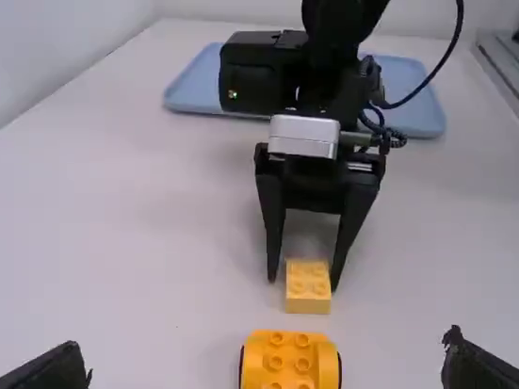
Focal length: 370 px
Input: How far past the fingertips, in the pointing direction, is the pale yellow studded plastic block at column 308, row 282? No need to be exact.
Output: 16cm
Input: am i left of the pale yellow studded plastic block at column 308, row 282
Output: yep
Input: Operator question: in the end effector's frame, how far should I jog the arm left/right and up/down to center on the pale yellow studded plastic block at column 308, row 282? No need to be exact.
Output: right 3cm, then down 9cm
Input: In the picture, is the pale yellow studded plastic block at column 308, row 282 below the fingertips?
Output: nope
